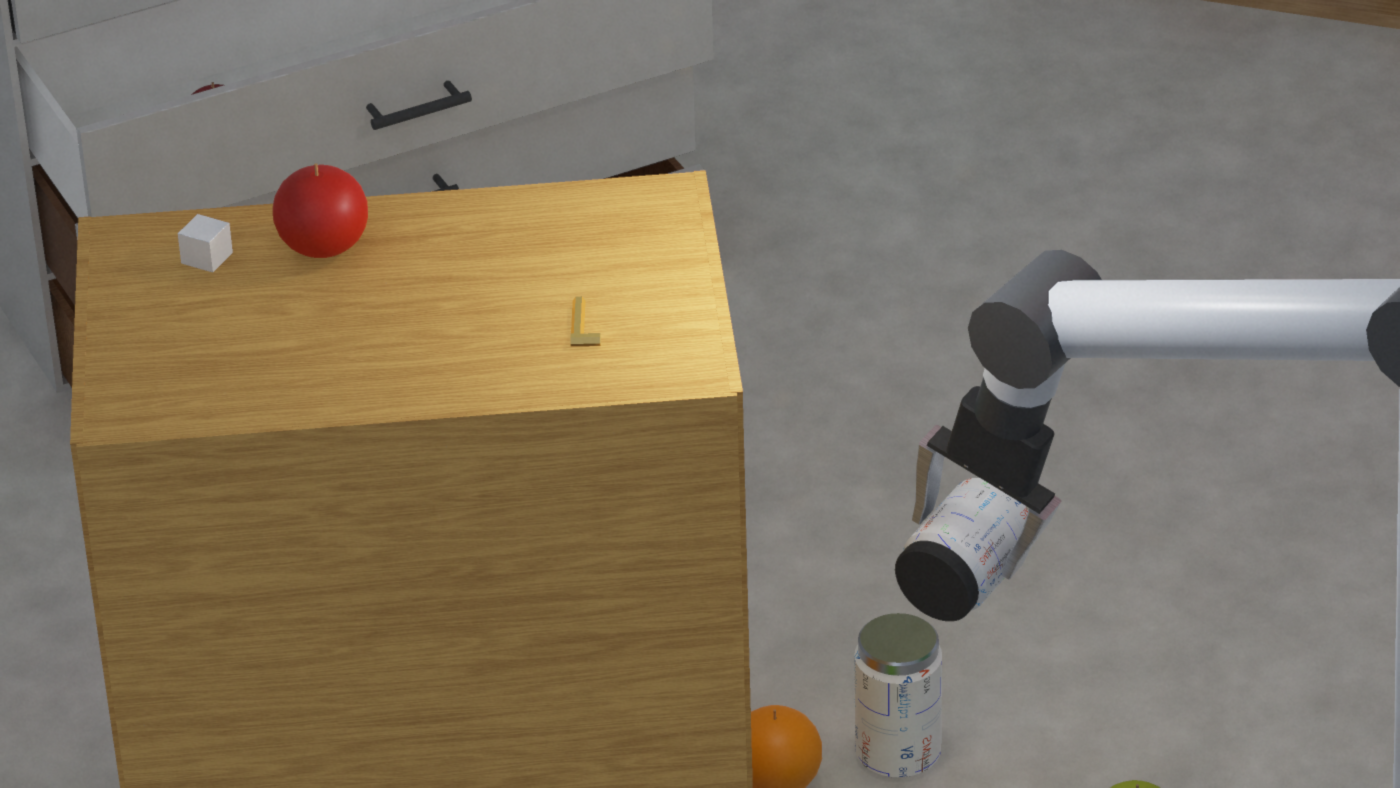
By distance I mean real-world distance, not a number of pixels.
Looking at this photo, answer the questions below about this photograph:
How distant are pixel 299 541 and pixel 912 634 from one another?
0.741 meters

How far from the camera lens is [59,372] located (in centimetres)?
434.3

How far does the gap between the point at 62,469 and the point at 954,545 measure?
112.7cm

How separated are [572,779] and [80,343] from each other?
0.529 meters

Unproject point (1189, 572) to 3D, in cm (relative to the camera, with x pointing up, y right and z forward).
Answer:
(-16.9, 46.5, 408.4)

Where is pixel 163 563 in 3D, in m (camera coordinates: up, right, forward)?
(-0.129, -0.408, 3.269)

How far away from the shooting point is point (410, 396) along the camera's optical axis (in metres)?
3.233

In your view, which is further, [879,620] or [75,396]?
[879,620]

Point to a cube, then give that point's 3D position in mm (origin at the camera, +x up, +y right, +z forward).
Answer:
[205,243], at (117, -385, 3352)

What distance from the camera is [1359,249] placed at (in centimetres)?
449.6

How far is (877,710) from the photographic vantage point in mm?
3817

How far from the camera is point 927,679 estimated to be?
3800mm

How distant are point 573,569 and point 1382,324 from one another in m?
0.655

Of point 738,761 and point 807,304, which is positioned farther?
point 807,304

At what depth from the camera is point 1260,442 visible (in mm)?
4240

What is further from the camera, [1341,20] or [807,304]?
[1341,20]

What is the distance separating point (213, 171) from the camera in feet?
13.400

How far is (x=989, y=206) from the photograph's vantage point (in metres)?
4.575
